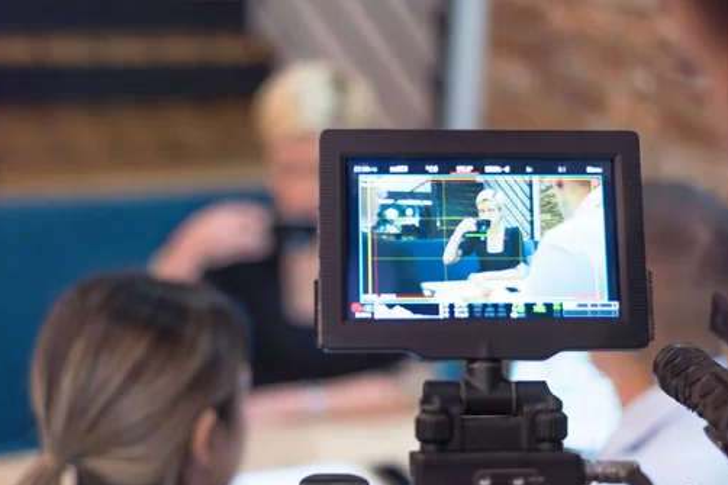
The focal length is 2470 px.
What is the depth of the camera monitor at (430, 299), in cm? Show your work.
Opposite edges: (321, 245), (645, 245)
Real span ≈ 17.9 cm
Span in pixels = 645 − 321 = 324 px
Distance = focal length × real span / span in pixels = 2470 × 17.9 / 324 = 136.5 cm
